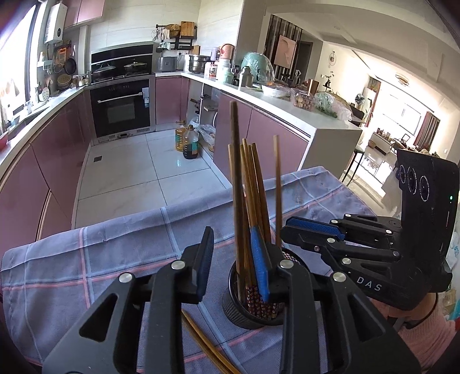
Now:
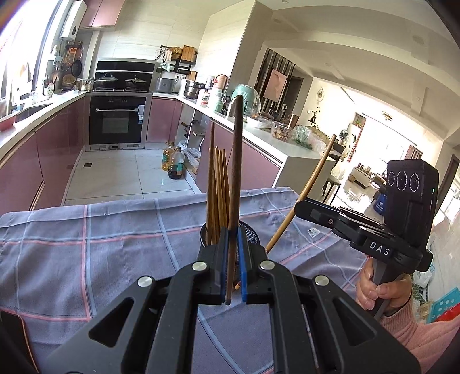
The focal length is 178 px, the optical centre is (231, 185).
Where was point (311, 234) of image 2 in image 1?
hidden
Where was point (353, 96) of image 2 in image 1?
[366, 60]
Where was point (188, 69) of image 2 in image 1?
[190, 44]
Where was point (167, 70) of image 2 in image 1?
[168, 49]
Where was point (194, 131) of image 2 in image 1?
[205, 106]
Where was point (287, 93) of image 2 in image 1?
[298, 58]
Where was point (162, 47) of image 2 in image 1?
[157, 26]
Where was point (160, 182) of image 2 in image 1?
[175, 164]
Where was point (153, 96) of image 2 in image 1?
[156, 77]
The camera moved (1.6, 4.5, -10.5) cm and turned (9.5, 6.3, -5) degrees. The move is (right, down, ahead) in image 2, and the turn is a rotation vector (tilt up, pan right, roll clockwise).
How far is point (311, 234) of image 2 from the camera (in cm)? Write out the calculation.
Match in image 1: hidden, so can't triangulate
Depth: about 44.2 cm
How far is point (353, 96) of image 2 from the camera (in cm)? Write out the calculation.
Match in image 1: (366, 60)
Lens distortion: too large to triangulate
Depth: about 394.7 cm
